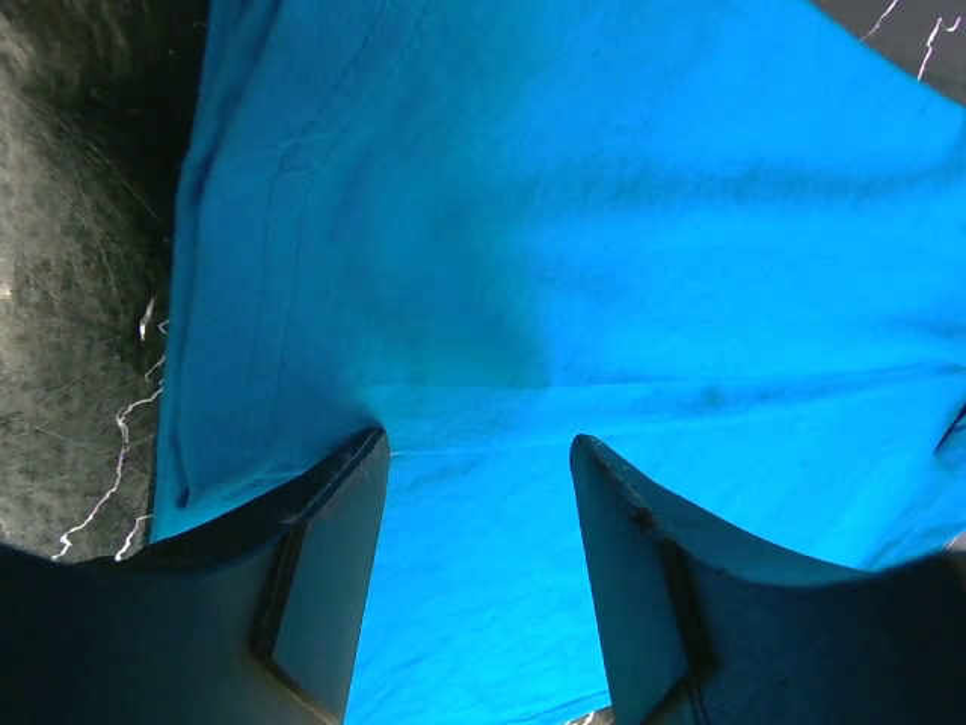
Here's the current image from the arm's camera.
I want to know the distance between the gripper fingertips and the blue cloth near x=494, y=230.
53 mm
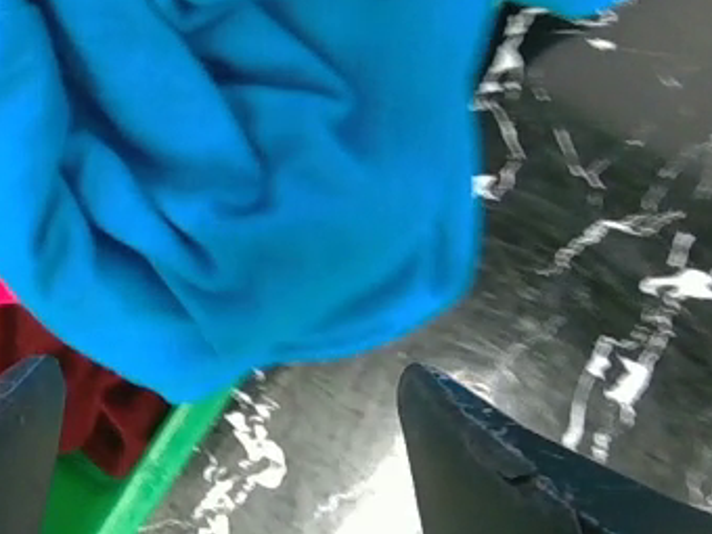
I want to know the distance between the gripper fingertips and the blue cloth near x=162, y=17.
68 mm
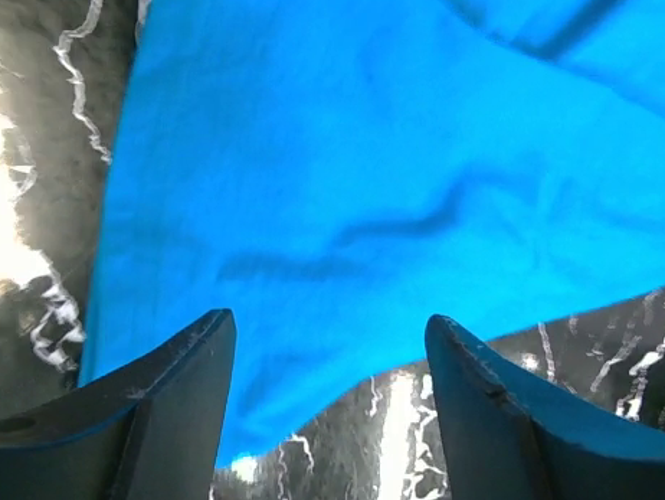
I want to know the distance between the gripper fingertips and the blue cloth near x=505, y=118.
132 mm
